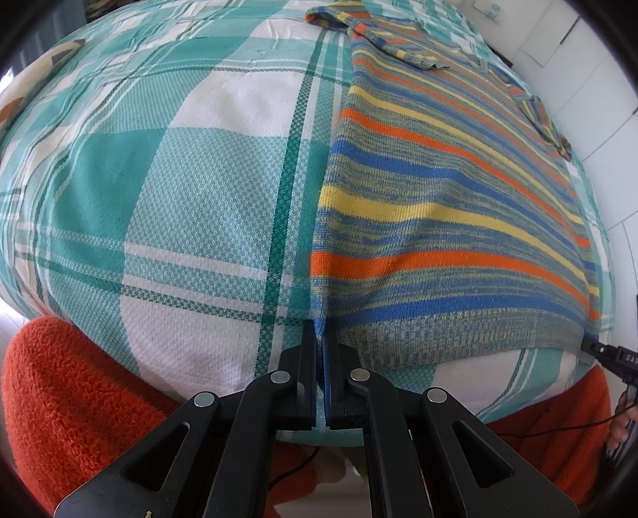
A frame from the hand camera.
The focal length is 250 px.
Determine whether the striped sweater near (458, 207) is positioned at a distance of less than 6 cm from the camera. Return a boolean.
false
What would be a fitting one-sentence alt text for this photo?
A black gripper reaches toward a striped knit garment lying on a teal and white plaid cloth.
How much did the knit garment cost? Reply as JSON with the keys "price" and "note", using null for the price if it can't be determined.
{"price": null, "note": "The photo does not show what the garment cost."}
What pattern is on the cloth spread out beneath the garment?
Plaid (checks)
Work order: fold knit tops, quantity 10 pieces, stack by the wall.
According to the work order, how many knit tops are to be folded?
10 pieces
